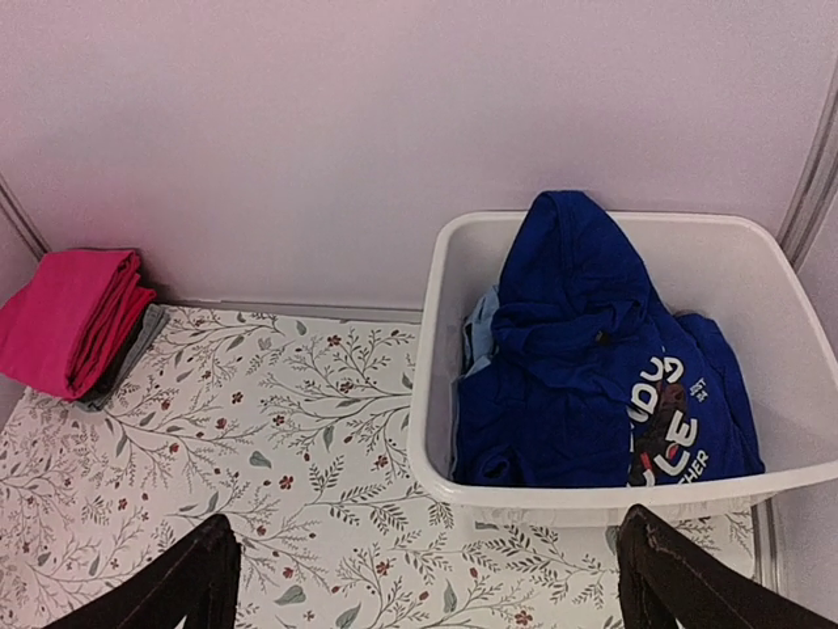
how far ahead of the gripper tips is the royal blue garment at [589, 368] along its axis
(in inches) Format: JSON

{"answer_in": 10.5}

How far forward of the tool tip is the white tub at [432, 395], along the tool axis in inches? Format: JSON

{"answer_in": 7.7}

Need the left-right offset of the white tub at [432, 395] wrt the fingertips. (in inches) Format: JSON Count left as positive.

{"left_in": -0.3}

